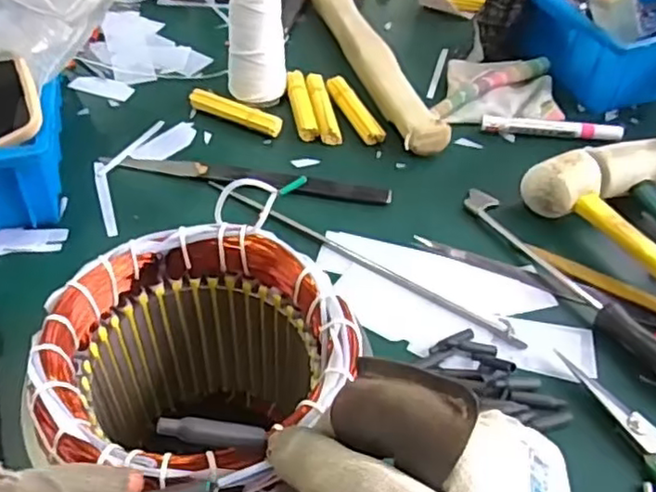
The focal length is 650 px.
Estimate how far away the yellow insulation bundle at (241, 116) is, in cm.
65.3
